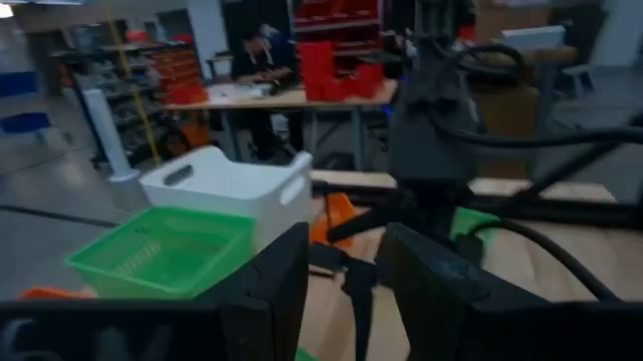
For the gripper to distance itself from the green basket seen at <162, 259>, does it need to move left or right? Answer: Right
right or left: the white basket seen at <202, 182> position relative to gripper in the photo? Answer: Left
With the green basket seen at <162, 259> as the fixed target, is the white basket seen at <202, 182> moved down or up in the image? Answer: Down
